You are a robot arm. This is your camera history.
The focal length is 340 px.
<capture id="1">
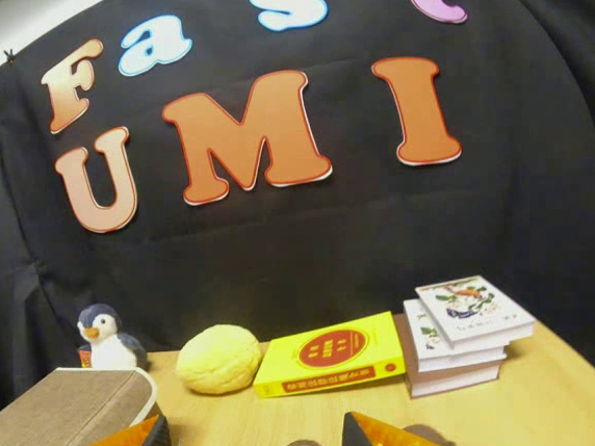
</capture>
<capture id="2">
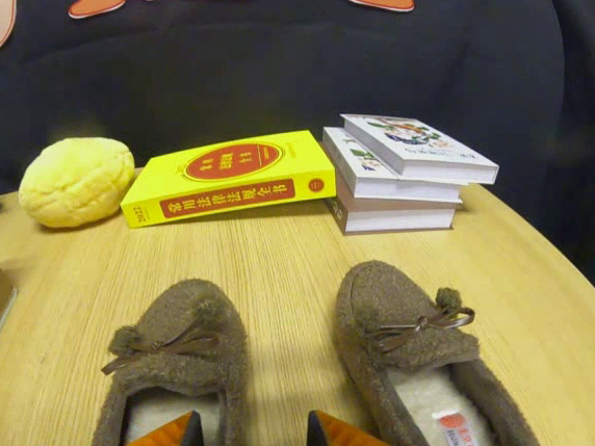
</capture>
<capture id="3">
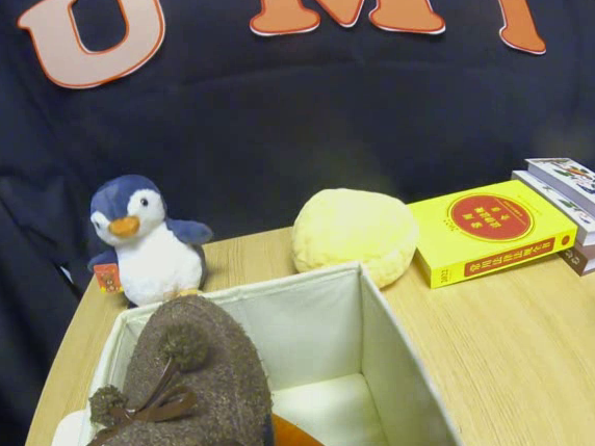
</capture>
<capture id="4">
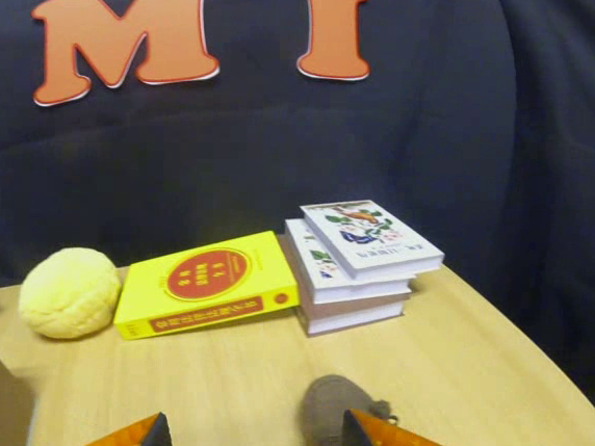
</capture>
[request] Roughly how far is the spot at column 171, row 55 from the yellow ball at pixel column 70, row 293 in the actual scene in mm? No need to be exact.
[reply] 508 mm
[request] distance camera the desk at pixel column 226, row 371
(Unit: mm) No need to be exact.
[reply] 375 mm
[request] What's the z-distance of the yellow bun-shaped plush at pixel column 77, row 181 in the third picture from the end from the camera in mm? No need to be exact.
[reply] 366 mm
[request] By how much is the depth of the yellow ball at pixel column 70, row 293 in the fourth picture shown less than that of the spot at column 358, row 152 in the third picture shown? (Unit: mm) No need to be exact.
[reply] 259 mm
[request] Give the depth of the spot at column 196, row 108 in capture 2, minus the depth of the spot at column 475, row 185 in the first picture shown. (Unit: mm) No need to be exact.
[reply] -123 mm
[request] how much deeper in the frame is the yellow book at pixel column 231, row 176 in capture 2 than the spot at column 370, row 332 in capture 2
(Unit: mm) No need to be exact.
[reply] 218 mm
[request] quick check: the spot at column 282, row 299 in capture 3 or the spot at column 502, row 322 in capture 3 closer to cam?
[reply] the spot at column 282, row 299 in capture 3
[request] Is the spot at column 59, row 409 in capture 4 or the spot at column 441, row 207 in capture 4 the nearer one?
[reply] the spot at column 59, row 409 in capture 4
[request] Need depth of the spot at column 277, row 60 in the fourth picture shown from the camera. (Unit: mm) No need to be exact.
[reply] 603 mm
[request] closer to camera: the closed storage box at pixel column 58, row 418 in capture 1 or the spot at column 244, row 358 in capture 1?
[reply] the closed storage box at pixel column 58, row 418 in capture 1
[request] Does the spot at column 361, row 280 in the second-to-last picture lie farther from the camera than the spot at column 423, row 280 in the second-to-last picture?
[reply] no
